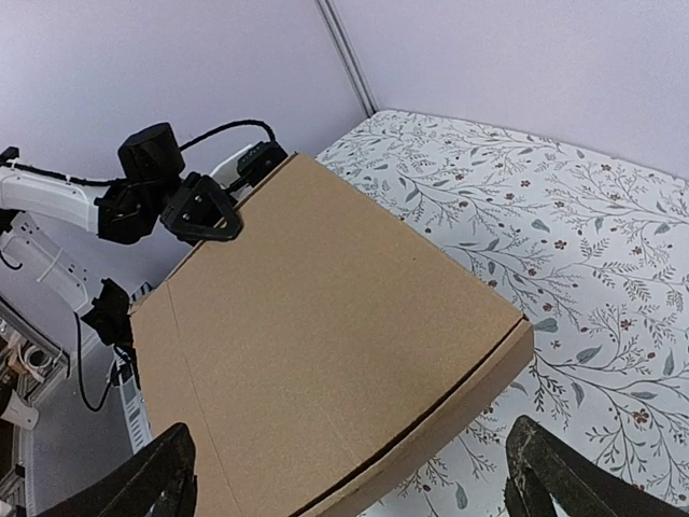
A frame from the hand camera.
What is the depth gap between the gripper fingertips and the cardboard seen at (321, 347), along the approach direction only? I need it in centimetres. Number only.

10.2

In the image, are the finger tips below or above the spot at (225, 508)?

above

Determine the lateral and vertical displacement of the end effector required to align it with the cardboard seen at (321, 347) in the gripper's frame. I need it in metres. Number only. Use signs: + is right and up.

-0.015, -0.046

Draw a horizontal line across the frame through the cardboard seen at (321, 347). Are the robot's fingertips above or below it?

below

